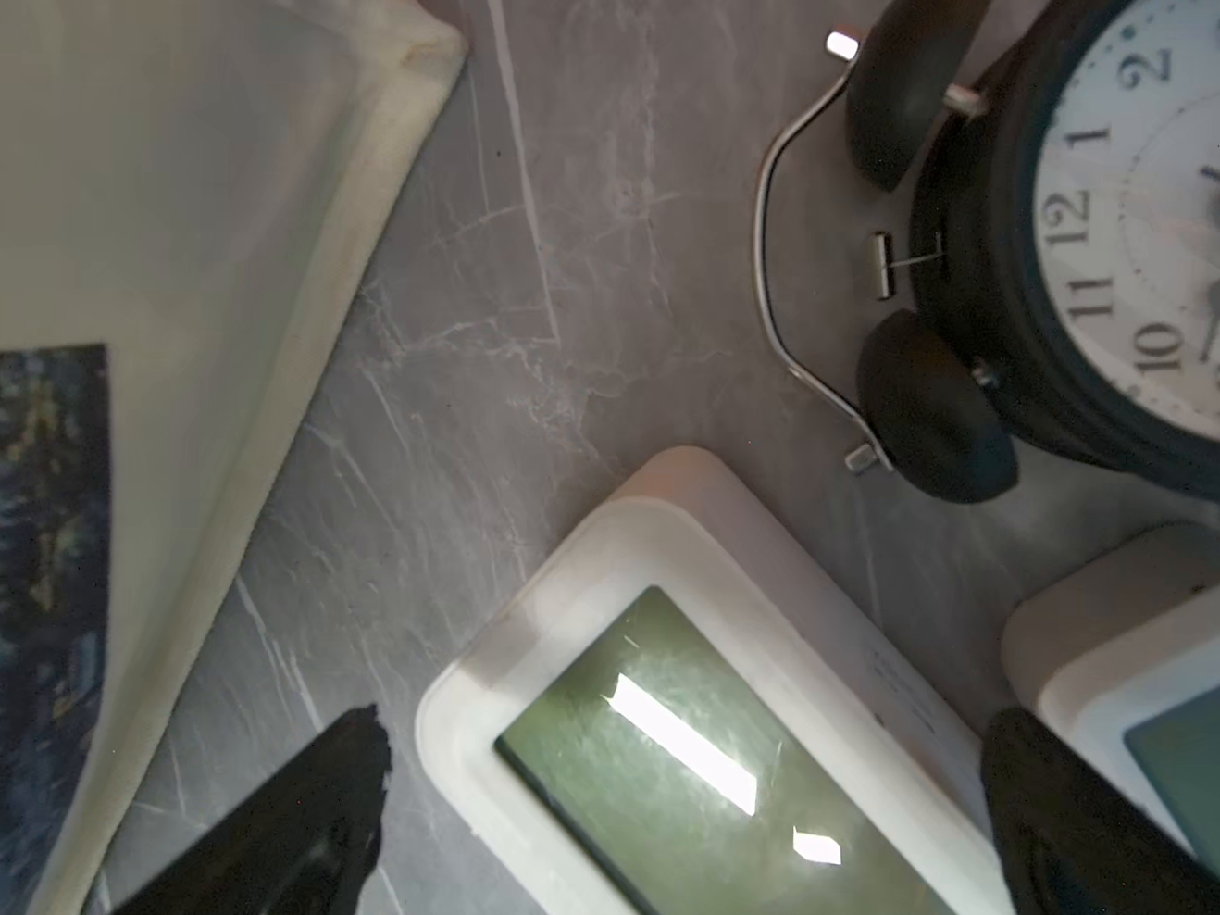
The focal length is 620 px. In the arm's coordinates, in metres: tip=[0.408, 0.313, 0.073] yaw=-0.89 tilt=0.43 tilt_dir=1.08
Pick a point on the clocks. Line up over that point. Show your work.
Clocks: at (679, 714)
Spot straight below the gripper: (700, 707)
Error right in the picture ≈ -0.003 m
Error up in the picture ≈ -0.002 m
Picture right, in the arm's axes = (cos(yaw), sin(yaw)) = (cos(-0.89), sin(-0.89)) = (0.629, -0.777)
Picture up, in the arm's axes = (-sin(yaw), cos(yaw)) = (0.777, 0.629)
Move = error right × picture right + error up × picture up = -0.003 × (0.629, -0.777) + (-0.002) × (0.777, 0.629) = (-0.003, 0.001) m
Goal = tip + move = (0.408, 0.313) + (-0.003, 0.001) = (0.405, 0.314) m
Distance to move = √((-0.003)² + 0.001²) = 0.003 m
Lined up before moving (within 0.02 m)? 0.003 < 0.02, so yes
